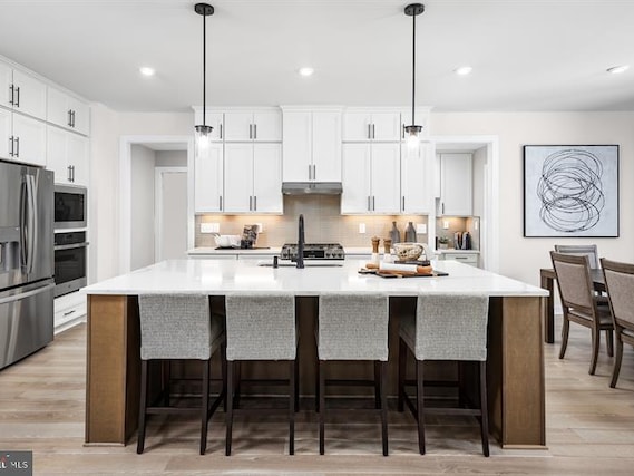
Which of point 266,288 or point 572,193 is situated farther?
point 572,193

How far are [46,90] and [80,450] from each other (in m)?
3.46

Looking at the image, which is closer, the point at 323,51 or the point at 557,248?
the point at 323,51

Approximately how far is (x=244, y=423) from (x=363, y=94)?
3469mm

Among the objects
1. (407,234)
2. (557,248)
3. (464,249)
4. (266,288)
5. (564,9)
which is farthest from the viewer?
(464,249)

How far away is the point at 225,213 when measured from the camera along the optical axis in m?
5.29

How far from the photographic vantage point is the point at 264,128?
526 centimetres

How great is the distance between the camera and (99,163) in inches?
202

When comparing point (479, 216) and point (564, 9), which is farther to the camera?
point (479, 216)

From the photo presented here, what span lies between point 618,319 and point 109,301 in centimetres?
331

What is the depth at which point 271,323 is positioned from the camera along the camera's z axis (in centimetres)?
225

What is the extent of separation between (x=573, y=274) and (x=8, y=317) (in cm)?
454

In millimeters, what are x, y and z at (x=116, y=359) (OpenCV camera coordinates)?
(-1044, 632, 2306)

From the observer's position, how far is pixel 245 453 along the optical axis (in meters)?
2.27

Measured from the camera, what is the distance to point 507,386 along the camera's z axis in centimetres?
231

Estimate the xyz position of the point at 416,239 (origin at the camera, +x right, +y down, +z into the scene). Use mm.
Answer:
(1211, 14, 5464)

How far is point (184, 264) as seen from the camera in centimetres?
338

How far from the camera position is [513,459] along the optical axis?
222cm

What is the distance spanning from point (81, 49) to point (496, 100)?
4090 mm

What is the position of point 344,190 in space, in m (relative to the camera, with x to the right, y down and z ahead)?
(0.33, -0.56, 5.25)

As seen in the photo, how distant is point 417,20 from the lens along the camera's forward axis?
9.86 ft

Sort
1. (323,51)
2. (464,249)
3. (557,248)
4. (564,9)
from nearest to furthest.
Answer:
(564,9) → (323,51) → (557,248) → (464,249)

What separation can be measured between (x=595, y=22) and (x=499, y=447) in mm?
2818
